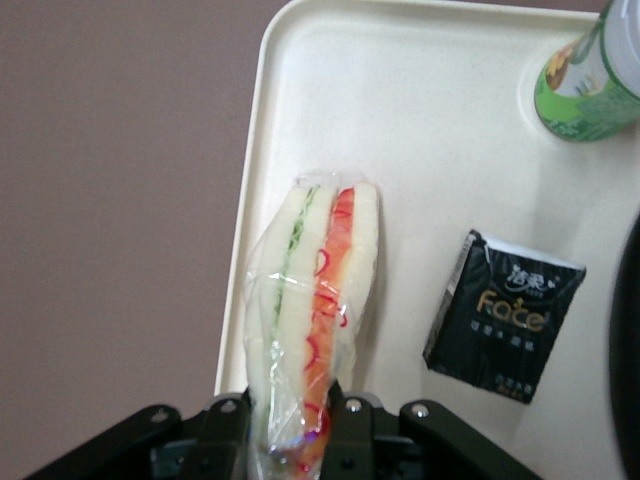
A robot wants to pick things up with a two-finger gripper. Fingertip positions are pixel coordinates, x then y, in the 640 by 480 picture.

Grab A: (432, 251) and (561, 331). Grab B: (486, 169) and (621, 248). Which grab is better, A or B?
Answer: A

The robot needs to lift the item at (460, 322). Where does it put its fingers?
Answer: [[464, 385], [512, 228]]

